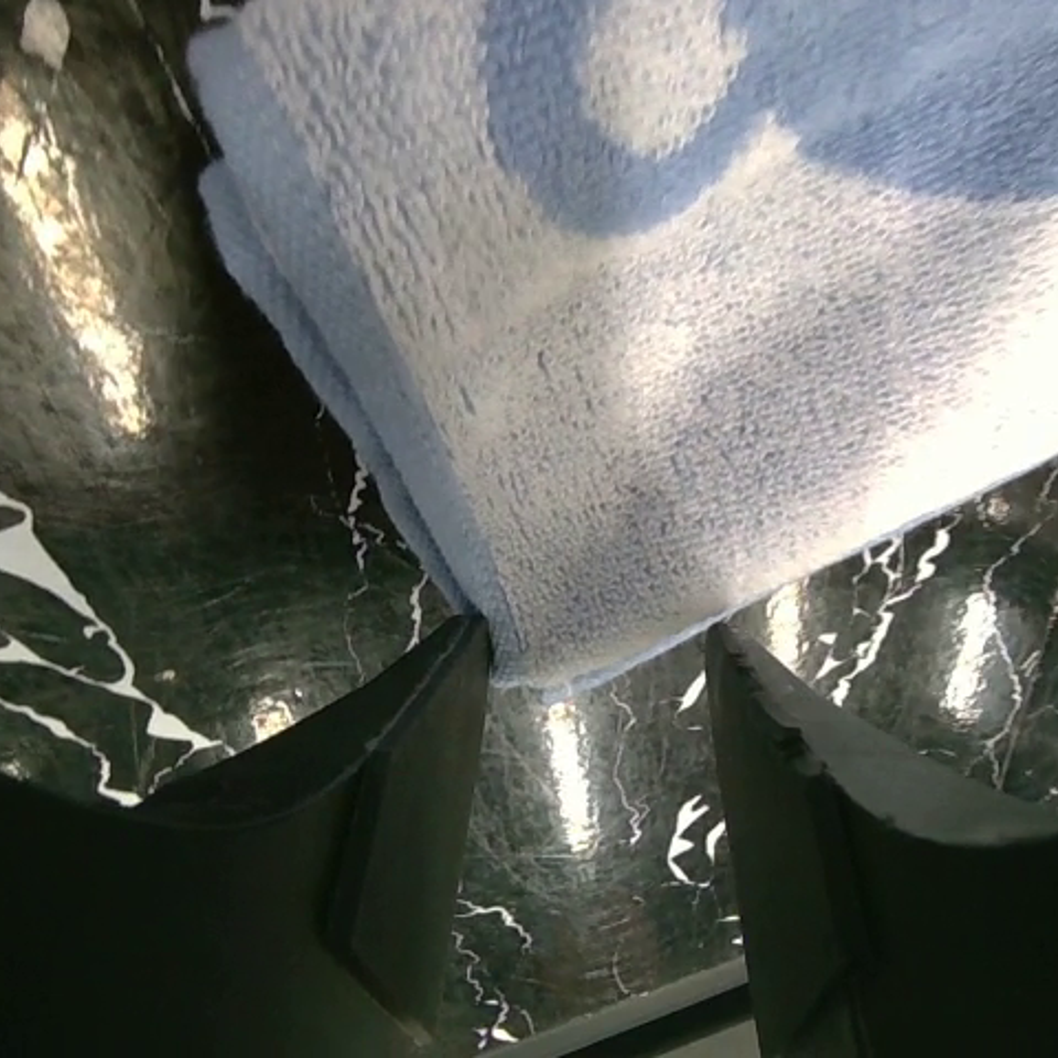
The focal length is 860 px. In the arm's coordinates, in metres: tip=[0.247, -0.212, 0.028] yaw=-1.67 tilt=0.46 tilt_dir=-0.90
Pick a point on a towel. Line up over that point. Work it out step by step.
Towel: pixel (671, 298)
Spot straight below the gripper: (596, 648)
Error right in the picture: about 0.010 m
Error up in the picture: about 0.060 m
Picture right, in the arm's axes = (cos(yaw), sin(yaw)) = (cos(-1.67), sin(-1.67)) = (-0.099, -0.995)
Picture up, in the arm's axes = (-sin(yaw), cos(yaw)) = (0.995, -0.099)
Move = error right * picture right + error up * picture up = 0.010 * (-0.099, -0.995) + 0.060 * (0.995, -0.099) = (0.059, -0.016) m
Goal = tip + move = (0.247, -0.212) + (0.059, -0.016) = (0.306, -0.228) m
Length of the move = sqrt(0.059^2 + (-0.016)^2) = 0.061 m
Lined up before moving (within 0.02 m)? 0.061 >= 0.02, so no
